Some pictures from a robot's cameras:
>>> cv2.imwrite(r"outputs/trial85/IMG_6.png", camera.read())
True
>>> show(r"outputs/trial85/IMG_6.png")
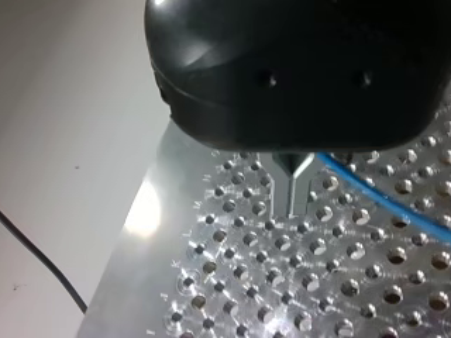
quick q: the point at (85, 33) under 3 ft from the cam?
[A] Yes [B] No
[B] No
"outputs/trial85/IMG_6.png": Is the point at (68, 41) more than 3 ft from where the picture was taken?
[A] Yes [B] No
[A] Yes
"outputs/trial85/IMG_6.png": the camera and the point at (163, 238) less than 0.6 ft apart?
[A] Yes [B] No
[B] No
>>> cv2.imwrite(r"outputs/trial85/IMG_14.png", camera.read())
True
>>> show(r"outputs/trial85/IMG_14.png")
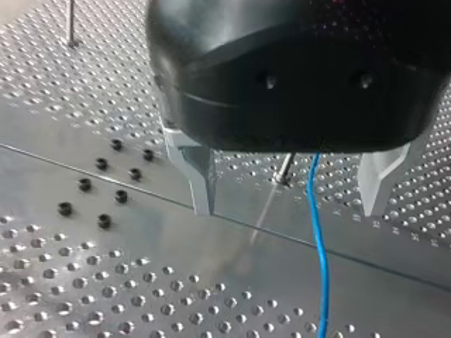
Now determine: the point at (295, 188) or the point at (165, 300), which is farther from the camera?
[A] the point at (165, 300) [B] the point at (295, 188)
[B] the point at (295, 188)
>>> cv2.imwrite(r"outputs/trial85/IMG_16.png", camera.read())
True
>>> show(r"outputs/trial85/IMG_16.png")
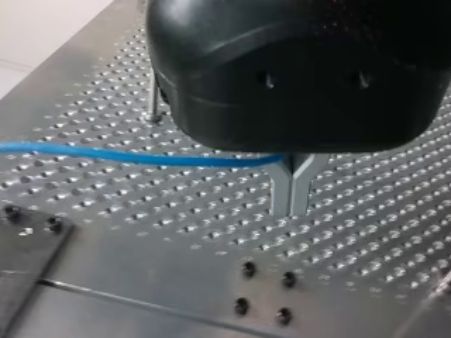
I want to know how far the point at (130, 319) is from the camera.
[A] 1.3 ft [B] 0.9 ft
[B] 0.9 ft
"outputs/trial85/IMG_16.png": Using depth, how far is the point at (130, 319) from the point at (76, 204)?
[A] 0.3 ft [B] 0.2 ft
[A] 0.3 ft
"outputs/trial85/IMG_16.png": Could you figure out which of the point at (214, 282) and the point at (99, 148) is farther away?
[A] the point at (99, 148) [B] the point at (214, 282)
[A] the point at (99, 148)
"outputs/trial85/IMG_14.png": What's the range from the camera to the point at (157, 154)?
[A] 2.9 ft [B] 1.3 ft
[B] 1.3 ft
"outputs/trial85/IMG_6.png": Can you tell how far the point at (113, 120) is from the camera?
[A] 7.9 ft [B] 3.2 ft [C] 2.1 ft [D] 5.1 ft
[D] 5.1 ft
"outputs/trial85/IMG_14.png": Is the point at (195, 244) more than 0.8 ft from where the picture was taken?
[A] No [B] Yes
[B] Yes
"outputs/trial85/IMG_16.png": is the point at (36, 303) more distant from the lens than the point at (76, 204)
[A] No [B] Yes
[A] No
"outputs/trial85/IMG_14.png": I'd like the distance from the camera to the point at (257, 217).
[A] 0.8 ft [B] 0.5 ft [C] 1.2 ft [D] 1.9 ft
[C] 1.2 ft
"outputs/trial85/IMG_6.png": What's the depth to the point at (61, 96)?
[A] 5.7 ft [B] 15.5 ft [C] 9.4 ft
[A] 5.7 ft
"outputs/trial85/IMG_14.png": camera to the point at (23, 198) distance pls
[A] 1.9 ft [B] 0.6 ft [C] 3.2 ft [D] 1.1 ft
[D] 1.1 ft
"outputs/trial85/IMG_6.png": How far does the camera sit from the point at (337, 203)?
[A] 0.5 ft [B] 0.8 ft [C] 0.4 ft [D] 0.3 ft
[B] 0.8 ft
